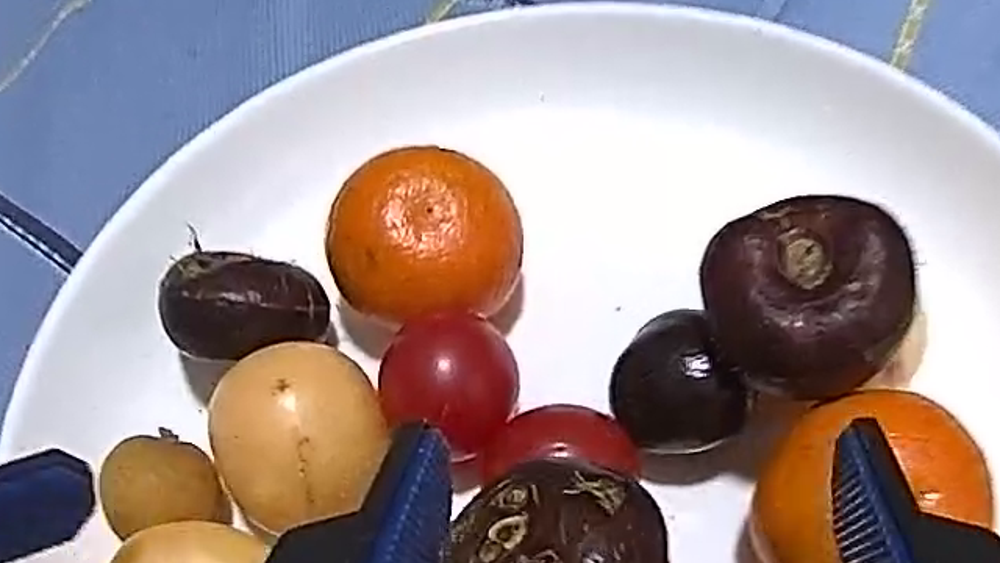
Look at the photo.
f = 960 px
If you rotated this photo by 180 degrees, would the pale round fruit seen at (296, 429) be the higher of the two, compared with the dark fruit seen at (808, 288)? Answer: Yes
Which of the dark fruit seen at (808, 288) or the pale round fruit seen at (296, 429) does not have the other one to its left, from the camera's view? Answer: The pale round fruit
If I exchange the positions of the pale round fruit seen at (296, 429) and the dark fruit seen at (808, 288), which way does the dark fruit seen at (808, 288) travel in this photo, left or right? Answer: Left
